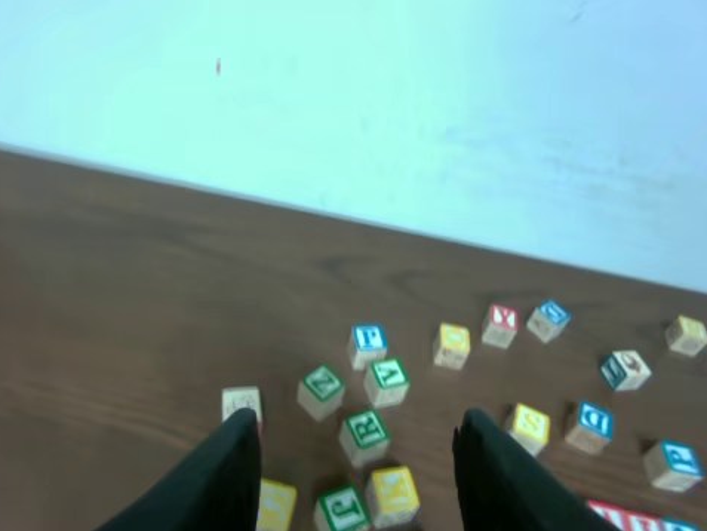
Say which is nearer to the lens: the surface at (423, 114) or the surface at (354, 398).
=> surface at (354, 398)
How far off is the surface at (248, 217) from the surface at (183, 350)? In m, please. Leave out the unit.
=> 0.220
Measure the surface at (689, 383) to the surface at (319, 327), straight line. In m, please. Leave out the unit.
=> 0.420
